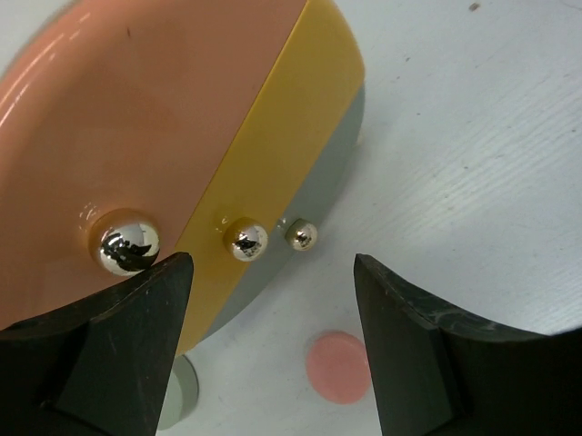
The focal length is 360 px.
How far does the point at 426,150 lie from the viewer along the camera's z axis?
27.5 centimetres

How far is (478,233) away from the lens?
25.9 cm

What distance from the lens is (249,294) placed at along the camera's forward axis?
0.890 feet

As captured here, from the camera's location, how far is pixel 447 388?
6.5cm

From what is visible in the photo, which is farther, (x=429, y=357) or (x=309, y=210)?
(x=309, y=210)

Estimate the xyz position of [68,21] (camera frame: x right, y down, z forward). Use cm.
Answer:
(-5.2, -4.9, 8.6)

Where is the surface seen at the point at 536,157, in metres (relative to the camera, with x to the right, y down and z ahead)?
(0.174, -0.044, 0.243)

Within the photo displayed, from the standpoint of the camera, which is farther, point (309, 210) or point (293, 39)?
point (309, 210)

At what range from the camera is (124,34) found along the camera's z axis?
9.3 centimetres

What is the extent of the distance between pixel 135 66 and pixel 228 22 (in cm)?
3.4

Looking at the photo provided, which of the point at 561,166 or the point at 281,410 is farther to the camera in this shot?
the point at 281,410

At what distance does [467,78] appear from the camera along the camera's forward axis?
0.859ft

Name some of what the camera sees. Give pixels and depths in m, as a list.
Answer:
- drawer knobs (247, 240): 0.180 m

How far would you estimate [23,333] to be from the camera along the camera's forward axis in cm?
6.7

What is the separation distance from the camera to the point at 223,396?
0.36 metres

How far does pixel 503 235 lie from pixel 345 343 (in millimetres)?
143

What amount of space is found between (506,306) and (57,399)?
274mm
